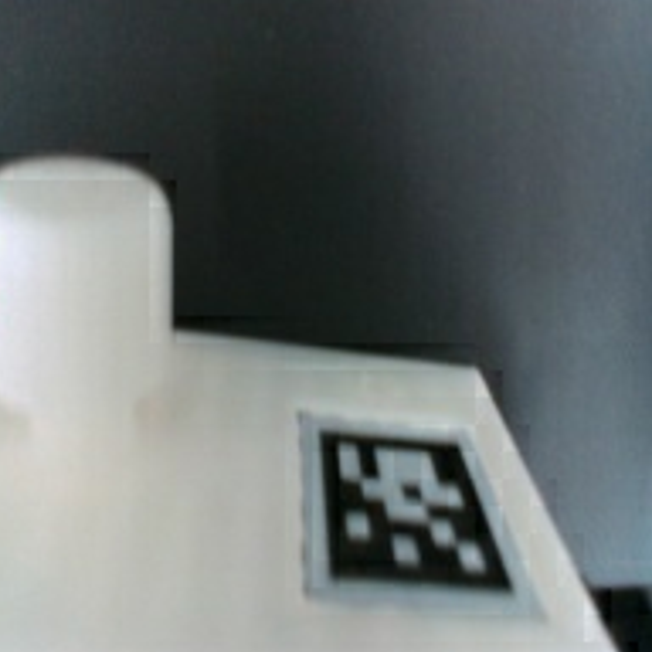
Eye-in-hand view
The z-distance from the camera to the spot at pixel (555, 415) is 9 centimeters.
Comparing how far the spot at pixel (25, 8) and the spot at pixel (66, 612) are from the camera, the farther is the spot at pixel (25, 8).
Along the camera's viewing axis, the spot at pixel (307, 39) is 8 centimeters out.
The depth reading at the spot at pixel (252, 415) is 6 centimeters.
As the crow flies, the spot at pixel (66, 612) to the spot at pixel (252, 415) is 2 centimeters.
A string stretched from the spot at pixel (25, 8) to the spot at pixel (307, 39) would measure 4 centimeters.
